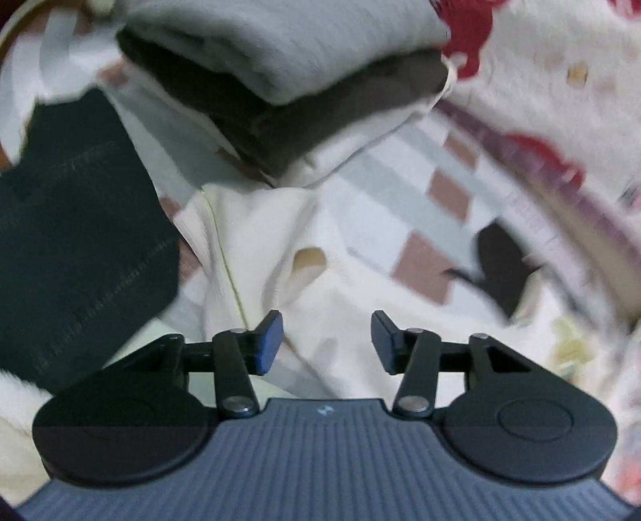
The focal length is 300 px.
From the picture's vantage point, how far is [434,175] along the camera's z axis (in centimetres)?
38.0

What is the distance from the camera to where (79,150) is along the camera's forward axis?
20.3 centimetres

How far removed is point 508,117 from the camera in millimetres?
405

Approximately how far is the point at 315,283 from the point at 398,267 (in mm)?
94

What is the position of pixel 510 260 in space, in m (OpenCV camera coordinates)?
(0.271, 0.003, 0.371)

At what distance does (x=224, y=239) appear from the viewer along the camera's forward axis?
0.212 m

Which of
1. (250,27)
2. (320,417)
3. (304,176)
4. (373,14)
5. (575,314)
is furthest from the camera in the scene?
(575,314)

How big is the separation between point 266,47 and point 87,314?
211mm

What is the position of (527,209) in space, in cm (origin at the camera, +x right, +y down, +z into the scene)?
(38.9, -9.3, 46.6)

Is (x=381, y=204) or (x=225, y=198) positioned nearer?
(x=225, y=198)

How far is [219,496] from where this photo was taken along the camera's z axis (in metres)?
0.037

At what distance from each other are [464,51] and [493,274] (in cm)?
37.2

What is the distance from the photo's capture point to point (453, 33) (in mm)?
358

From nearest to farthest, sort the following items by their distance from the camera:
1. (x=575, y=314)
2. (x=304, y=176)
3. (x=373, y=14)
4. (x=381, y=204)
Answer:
(x=373, y=14) → (x=304, y=176) → (x=381, y=204) → (x=575, y=314)

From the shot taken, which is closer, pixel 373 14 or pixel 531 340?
pixel 373 14

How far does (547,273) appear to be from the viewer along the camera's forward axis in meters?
0.404

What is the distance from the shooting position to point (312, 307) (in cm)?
22.8

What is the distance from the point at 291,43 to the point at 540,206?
1.811 ft

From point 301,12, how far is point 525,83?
0.421 metres

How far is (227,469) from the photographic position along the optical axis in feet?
0.143

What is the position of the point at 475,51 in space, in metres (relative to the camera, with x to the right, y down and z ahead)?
(0.254, -0.346, 0.361)

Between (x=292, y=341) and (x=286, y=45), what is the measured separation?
0.648 ft

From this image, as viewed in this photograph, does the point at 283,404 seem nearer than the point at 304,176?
Yes
